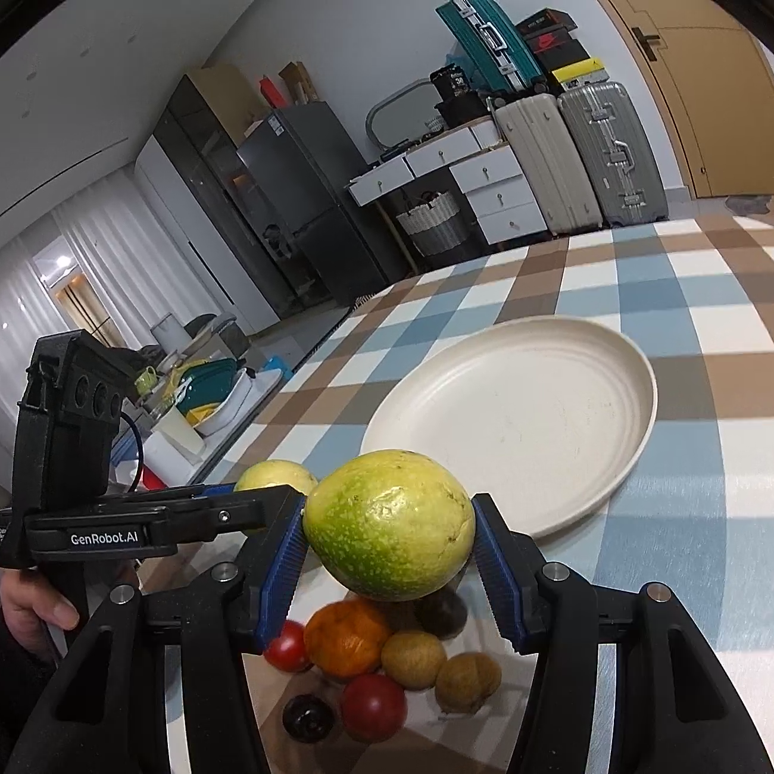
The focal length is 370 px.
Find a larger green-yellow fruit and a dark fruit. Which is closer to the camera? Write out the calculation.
Larger green-yellow fruit: at (389, 522), depth ≈ 9.1 cm
Dark fruit: at (442, 614), depth ≈ 14.1 cm
Depths: 9.1 < 14.1
Answer: larger green-yellow fruit
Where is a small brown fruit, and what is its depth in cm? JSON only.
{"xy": [412, 657], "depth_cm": 12.7}
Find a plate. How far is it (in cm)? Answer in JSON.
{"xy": [538, 412], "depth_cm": 22.7}
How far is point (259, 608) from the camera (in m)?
0.07
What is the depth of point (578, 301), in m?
0.31
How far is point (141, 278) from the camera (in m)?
2.79
